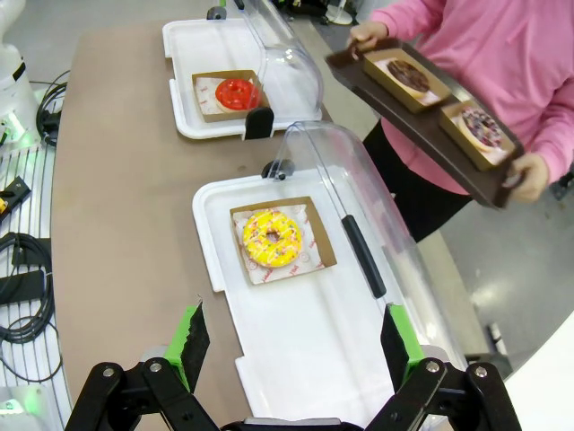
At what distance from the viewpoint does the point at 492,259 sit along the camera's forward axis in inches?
74.68

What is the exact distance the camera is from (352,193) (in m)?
0.379

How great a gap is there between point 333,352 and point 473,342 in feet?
5.131

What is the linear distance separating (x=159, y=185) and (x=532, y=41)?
71.4cm

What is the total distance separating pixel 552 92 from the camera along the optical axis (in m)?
0.408

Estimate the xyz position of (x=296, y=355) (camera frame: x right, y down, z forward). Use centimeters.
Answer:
(1.3, 19.2, 45.0)

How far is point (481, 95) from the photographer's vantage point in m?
0.513

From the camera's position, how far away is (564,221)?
240.5 centimetres

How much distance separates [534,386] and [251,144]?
2.802 feet

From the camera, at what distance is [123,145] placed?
54.9cm

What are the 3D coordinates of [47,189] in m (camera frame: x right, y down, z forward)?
(-0.565, -0.082, 0.616)

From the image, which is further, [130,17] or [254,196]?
[130,17]

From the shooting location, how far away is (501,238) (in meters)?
2.015

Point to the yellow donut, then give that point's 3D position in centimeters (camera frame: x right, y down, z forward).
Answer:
(271,237), at (-2.5, 2.1, 49.8)

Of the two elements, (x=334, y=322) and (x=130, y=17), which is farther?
(x=130, y=17)

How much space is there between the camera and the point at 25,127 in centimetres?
63.0

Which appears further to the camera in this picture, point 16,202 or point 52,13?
point 52,13

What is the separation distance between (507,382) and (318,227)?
1.796 ft
